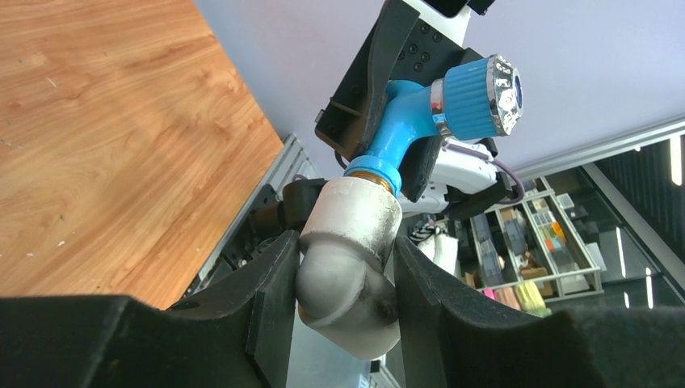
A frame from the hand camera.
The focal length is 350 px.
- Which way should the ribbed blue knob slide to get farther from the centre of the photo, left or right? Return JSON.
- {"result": "right"}
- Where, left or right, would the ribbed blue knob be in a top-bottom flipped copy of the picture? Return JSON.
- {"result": "right"}
